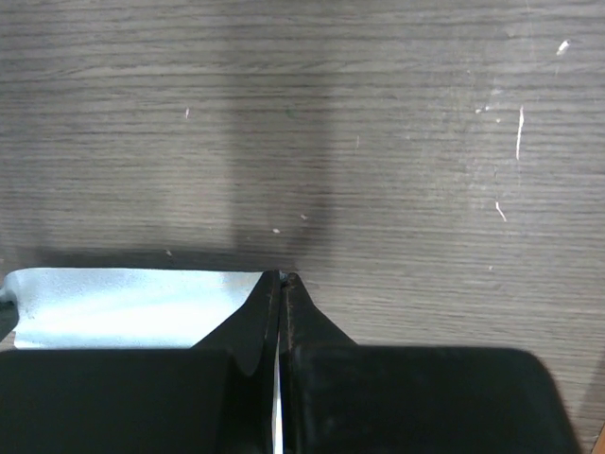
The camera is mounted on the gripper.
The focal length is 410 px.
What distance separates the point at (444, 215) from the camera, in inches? about 5.6 inches
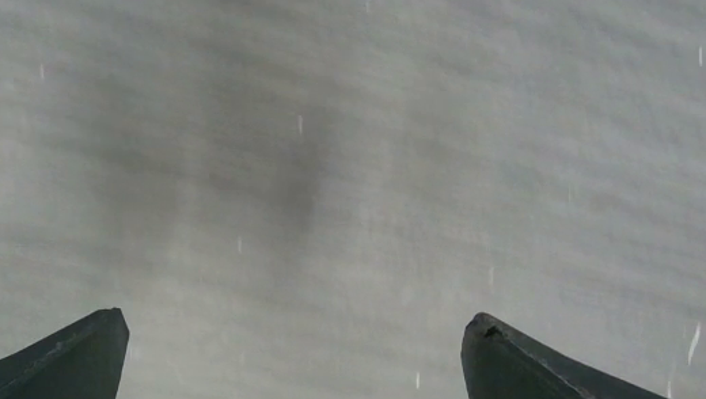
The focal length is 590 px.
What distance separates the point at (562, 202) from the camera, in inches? about 10.0 inches
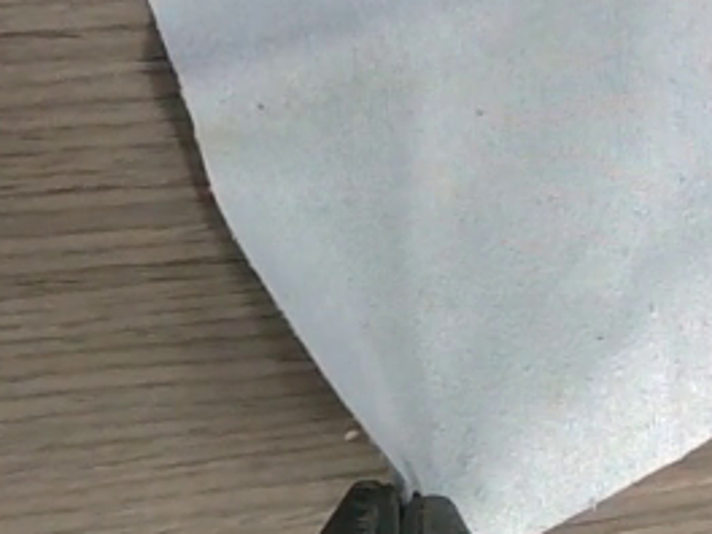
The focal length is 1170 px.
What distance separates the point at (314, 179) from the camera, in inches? about 5.4 inches
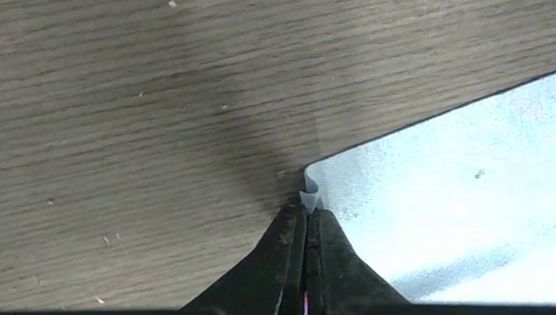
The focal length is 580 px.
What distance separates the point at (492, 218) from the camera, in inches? about 6.4 inches
